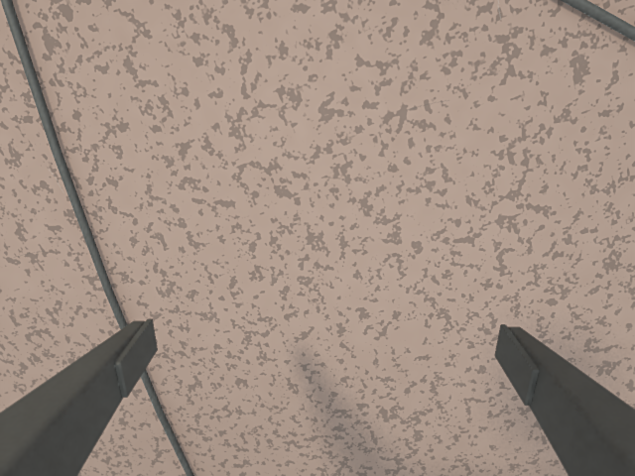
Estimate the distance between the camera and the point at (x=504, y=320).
It's about 18.5 centimetres away.
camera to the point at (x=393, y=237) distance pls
Roughly 17.4 centimetres.
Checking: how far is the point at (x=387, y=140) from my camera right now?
That's 15.9 centimetres.
